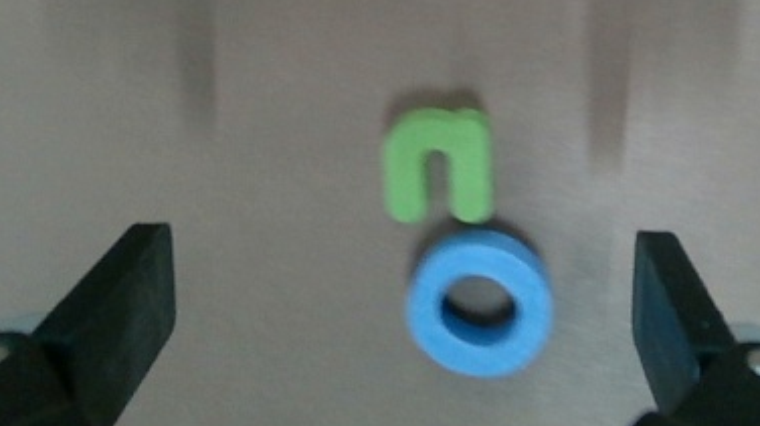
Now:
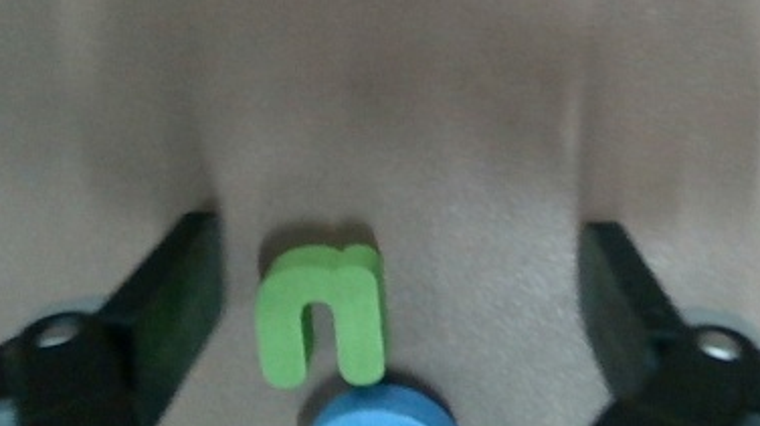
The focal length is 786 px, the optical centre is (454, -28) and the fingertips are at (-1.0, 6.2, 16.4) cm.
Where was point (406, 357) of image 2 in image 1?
[506, 204]
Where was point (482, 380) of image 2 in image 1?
[568, 231]
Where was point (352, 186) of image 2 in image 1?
[465, 60]
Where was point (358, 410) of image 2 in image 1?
[465, 245]
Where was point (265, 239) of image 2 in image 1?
[388, 101]
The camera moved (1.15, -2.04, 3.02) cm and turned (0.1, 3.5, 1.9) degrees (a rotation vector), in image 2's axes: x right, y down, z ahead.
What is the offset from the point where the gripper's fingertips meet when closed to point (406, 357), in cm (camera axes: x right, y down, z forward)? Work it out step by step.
Match in image 1: (506, 204)
Lens distortion: small
Without the rotation = (506, 204) rotated by (-0.1, -3.5, -1.9) degrees = (466, 204)
Disparity in y = 204 − 357 = -153 px
Pixels from centre = 204 − (-28) = 232 px
Depth = (focal length × move down − pixels from centre × move ahead) ÷ disparity = (786 × (-2.04) − 232 × 3.02) ÷ (-153) = (-1603.44 − 700.64) ÷ (-153) = -2304.08 ÷ (-153) = 15.1 cm
Right of the camera = (x − centre x) × depth ÷ focal length = (406 − 454) × 15.1 ÷ 786 = -0.9 cm
Down from the camera = (y − centre y) × depth ÷ focal length = (357 − (-28)) × 15.1 ÷ 786 = 7.4 cm
From the fingertips = (right, down, depth) − fingertips = (-0.9, 7.4, 15.1) − (-1.0, 6.2, 16.4) = (0.1, 1.2, -1.3) cm
If I closed now, would that point be between the fingertips? maybe
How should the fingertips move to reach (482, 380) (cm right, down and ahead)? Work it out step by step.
Match in image 1: (568, 231)
Lens distortion: small
Without the rotation = (568, 231) rotated by (-0.1, -3.5, -1.9) degrees = (528, 228)
Disparity in y = 228 − 380 = -152 px
Pixels from centre = 228 − (-28) = 256 px
Depth = (focal length × move down − pixels from centre × move ahead) ÷ disparity = (786 × (-2.04) − 256 × 3.02) ÷ (-152) = (-1603.44 − 773.12) ÷ (-152) = -2376.56 ÷ (-152) = 15.6 cm
Right of the camera = (x − centre x) × depth ÷ focal length = (482 − 454) × 15.6 ÷ 786 = 0.6 cm
Down from the camera = (y − centre y) × depth ÷ focal length = (380 − (-28)) × 15.6 ÷ 786 = 8.1 cm
From the fingertips = (right, down, depth) − fingertips = (0.6, 8.1, 15.6) − (-1.0, 6.2, 16.4) = (1.6, 1.9, -0.8) cm
If I closed now, would that point be between the fingertips? no
